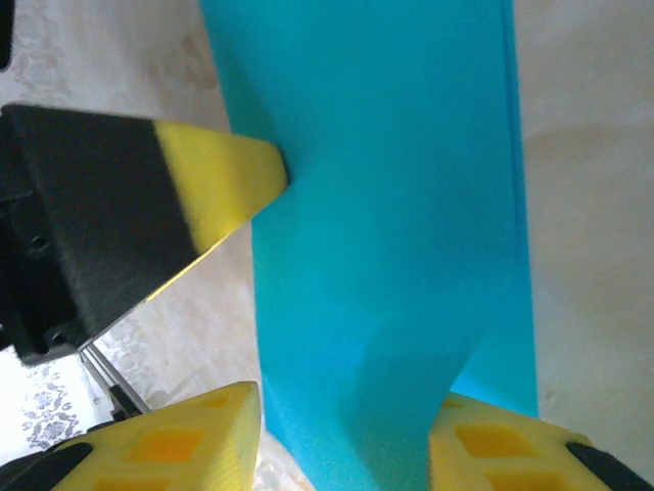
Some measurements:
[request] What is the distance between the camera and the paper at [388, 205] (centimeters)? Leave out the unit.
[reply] 10
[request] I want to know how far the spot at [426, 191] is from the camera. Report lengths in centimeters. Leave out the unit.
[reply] 9
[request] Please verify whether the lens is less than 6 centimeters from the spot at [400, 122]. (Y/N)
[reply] N.
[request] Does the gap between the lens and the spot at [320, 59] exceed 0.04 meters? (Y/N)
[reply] Y.
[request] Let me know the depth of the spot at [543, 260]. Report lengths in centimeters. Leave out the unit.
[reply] 8
